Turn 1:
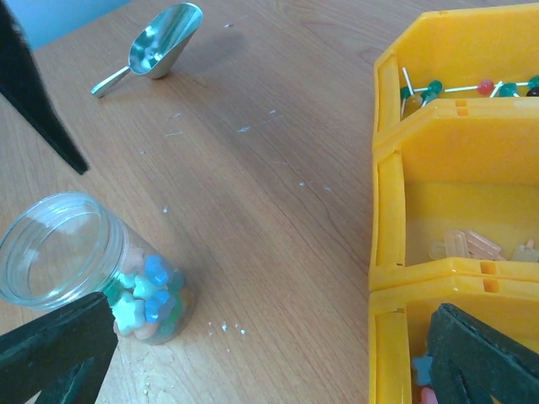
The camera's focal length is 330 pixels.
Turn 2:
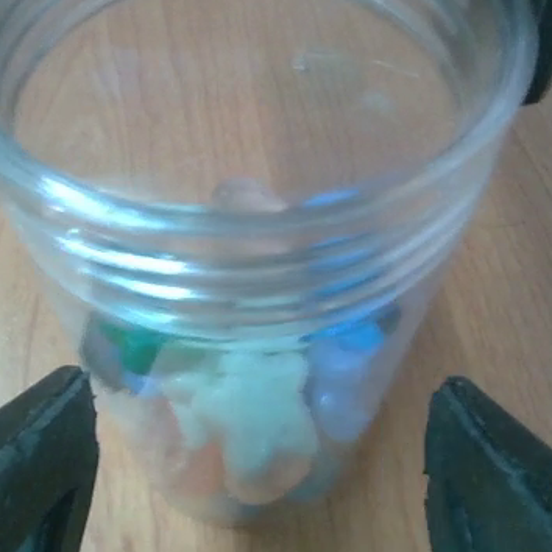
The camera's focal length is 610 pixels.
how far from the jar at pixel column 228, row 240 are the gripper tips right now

5.2 centimeters.

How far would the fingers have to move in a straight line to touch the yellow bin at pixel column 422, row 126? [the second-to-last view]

19.9 centimeters.

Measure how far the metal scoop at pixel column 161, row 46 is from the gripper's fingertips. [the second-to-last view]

44.1 centimeters.

